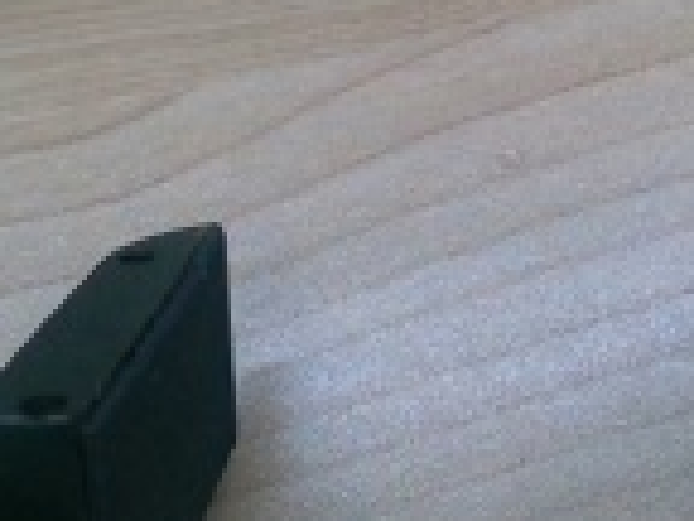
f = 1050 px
Q1. What's the depth to the surface at <286, 402>?
A1. I'd estimate 11.2 cm.

Q2. Is the surface at <55, 127> at less than 7 cm from the camera?
A2. No.

Q3. How far is the surface at <387, 470> from me, looking through this camera?
A3. Its depth is about 10.8 cm.

Q4. Tell me the distance between the camera and the surface at <474, 311>.
A4. Roughly 11.5 cm.

